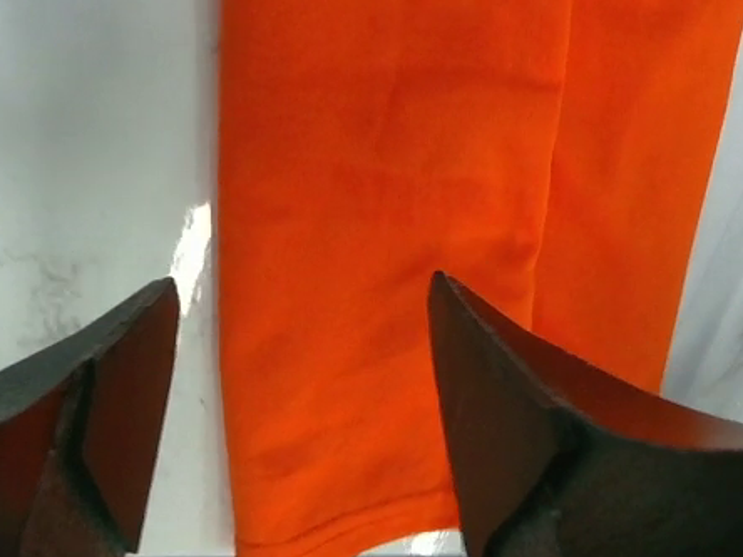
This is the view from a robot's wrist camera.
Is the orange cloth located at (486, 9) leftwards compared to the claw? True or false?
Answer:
false
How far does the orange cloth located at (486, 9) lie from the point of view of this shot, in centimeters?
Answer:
20.6
